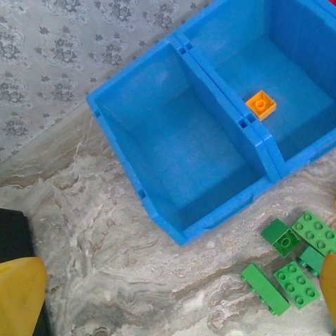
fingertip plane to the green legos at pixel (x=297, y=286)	171 millimeters
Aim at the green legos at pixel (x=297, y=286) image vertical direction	Down
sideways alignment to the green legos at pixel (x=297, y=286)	142 millimeters to the right
